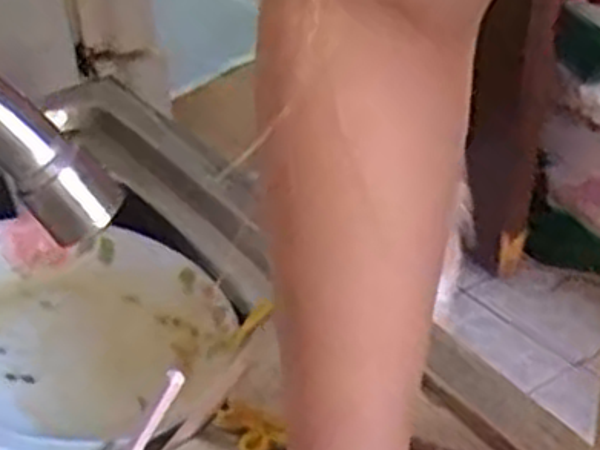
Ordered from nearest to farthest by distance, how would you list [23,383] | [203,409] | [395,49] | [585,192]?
[395,49] < [203,409] < [23,383] < [585,192]

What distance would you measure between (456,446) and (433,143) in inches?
5.99

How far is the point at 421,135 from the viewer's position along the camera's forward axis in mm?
403

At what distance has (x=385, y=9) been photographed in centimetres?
38.3

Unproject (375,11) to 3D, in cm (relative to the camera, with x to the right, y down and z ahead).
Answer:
(2.6, -7.5, 38.2)

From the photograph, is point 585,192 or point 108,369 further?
point 585,192

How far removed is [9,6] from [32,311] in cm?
35.2

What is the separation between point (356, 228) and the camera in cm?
39.9

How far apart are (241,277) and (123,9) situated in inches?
14.30

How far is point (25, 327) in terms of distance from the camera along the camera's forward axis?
59.8 centimetres

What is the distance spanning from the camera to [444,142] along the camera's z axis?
409 mm

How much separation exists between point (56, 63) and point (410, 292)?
1.996 feet

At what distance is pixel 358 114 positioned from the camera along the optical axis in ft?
1.27

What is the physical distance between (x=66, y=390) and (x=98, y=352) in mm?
41

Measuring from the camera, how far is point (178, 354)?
609 mm

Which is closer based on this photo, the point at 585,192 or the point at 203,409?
the point at 203,409

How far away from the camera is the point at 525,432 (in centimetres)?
47.4

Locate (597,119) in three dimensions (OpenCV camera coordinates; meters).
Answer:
(0.449, -0.157, 1.635)

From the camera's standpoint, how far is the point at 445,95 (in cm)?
40.5

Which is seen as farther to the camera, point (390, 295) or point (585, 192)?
point (585, 192)

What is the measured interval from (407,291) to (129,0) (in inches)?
24.09

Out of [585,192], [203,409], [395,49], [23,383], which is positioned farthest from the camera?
[585,192]

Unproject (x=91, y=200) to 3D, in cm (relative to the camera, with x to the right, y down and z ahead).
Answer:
(-5.3, -0.6, 26.1)
